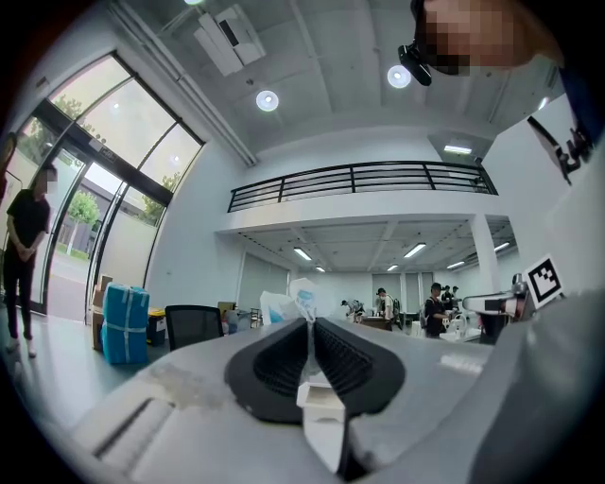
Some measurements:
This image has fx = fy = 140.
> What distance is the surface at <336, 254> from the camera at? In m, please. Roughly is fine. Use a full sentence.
From the lens, the surface at <336, 254> is about 4.8 meters away.
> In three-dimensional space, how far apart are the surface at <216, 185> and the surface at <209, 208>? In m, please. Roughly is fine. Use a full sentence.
Taking depth into account, the surface at <216, 185> and the surface at <209, 208> are 0.7 meters apart.
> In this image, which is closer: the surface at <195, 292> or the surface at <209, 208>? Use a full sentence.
In this photo, of the surface at <195, 292> and the surface at <209, 208>, the one closer to the camera is the surface at <195, 292>.
